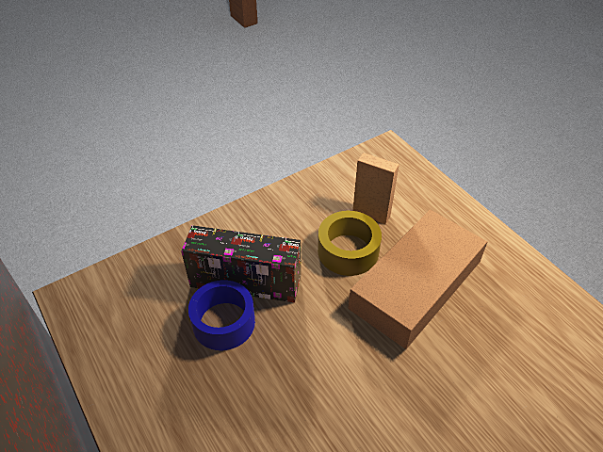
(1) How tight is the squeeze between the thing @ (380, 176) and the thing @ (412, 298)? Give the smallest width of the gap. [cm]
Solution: about 6.2 centimetres
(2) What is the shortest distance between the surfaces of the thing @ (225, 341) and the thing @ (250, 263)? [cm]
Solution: about 0.8 centimetres
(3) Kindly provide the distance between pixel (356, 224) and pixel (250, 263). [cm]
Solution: about 22.9 centimetres
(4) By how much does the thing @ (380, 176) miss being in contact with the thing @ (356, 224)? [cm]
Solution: about 3.5 centimetres
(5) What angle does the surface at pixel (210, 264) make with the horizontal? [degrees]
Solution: about 90 degrees
